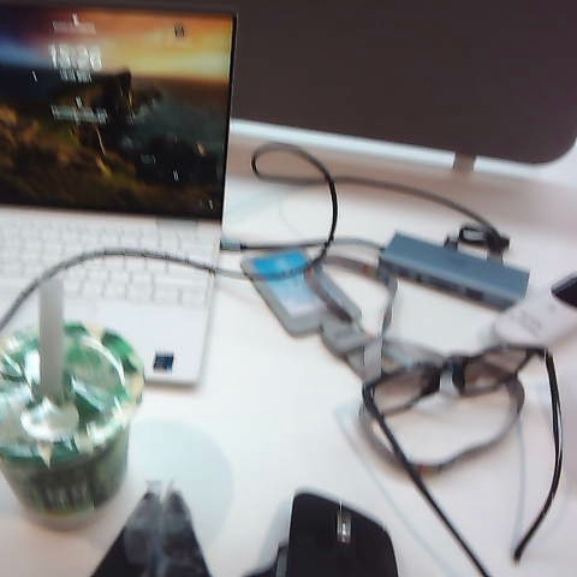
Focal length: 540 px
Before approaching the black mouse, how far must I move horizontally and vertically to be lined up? Right by 7.0 cm, then down by 16.5 cm
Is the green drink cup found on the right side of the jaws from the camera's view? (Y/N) N
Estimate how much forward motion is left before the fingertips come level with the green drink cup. Around 11.8 cm
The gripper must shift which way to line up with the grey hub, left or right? Right
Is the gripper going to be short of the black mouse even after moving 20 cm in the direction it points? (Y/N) N
